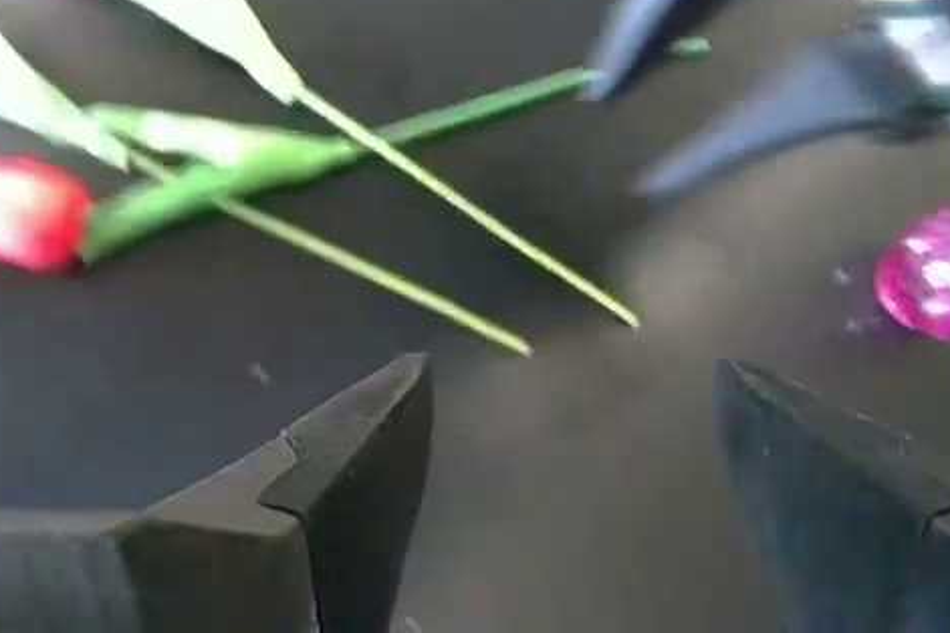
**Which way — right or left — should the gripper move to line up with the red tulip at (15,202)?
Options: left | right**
left

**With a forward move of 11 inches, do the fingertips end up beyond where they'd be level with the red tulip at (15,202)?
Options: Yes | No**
Yes

